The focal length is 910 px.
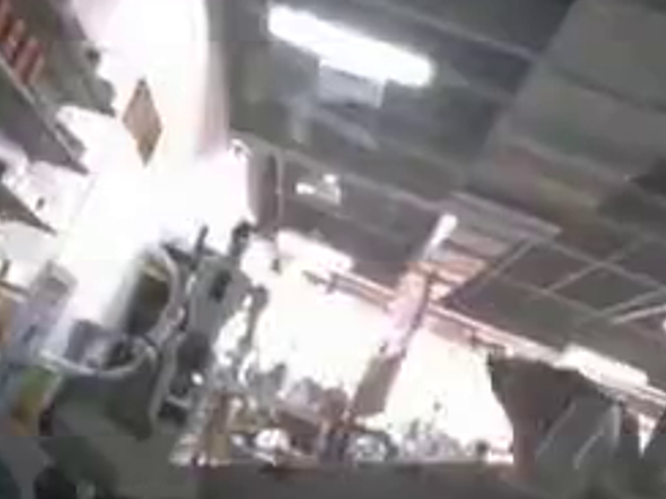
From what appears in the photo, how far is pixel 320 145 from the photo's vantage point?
9.525 metres

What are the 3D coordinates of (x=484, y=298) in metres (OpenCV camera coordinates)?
(1.591, 0.500, 9.815)

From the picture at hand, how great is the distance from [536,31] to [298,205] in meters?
4.085

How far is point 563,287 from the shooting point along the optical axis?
9803mm

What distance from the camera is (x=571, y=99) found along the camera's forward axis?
20.832ft

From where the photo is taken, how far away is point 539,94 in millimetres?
6483

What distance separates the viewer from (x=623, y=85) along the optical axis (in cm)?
581.1

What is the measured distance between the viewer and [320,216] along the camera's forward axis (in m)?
9.776

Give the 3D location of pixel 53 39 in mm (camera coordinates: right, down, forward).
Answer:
(-1170, -875, 3649)

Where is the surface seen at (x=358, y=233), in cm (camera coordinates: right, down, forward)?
(25.9, -19.3, 975.2)

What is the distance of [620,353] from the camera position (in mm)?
9669

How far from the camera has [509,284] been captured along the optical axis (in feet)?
32.261

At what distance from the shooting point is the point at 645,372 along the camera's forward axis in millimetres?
9641
